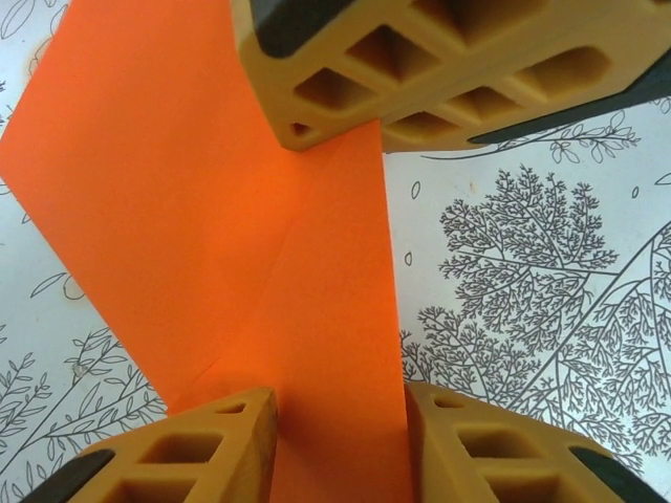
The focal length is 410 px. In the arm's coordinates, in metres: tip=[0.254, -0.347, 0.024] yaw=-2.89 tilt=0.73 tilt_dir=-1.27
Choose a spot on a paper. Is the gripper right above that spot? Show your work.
Paper: at (262, 262)
Where the gripper would land: (339, 405)
Gap right in the image ≈ -0.018 m
Gap up in the image ≈ 0.034 m
Image right, in the arm's axes = (cos(yaw), sin(yaw)) = (cos(-2.89), sin(-2.89)) = (-0.969, -0.249)
Image up, in the arm's axes = (-sin(yaw), cos(yaw)) = (0.249, -0.969)
Move = gap right · image right + gap up · image up = -0.018 · (-0.969, -0.249) + 0.034 · (0.249, -0.969) = (0.026, -0.028) m
Goal = tip + move = (0.254, -0.347) + (0.026, -0.028) = (0.280, -0.375) m
Distance to move = √(0.026² + (-0.028)²) = 0.038 m
Lined up (within 0.02 m)? 0.038 ≥ 0.02, so no
